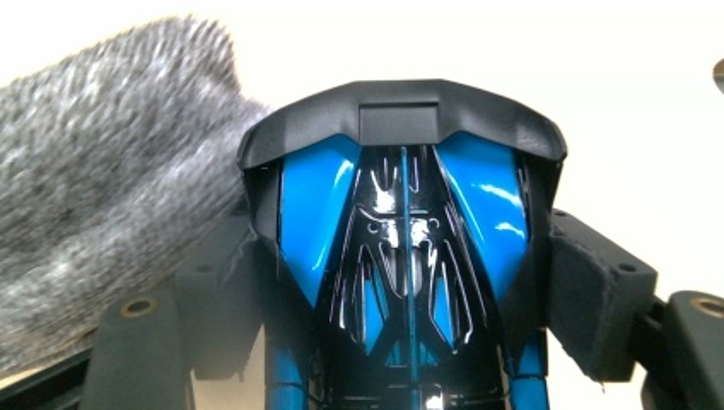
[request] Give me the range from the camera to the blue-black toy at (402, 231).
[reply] Relative to the camera, the blue-black toy at (402, 231) sits at a depth of 7.4 cm.
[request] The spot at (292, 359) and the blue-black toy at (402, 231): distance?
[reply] The Euclidean distance from the spot at (292, 359) to the blue-black toy at (402, 231) measures 3.3 cm.
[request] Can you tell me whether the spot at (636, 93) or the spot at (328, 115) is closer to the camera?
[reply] Comparing the spot at (636, 93) with the spot at (328, 115), the nearer to the camera is the spot at (328, 115).
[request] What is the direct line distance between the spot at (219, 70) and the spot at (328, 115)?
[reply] The segment joining the spot at (219, 70) and the spot at (328, 115) has a length of 5.0 cm.
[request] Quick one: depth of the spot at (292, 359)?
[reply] Along the camera's viewing axis, the spot at (292, 359) is 7.2 cm out.
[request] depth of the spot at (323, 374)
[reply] The spot at (323, 374) is at a depth of 7.5 cm.
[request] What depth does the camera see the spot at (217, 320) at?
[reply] The spot at (217, 320) has a depth from the camera of 6.1 cm.
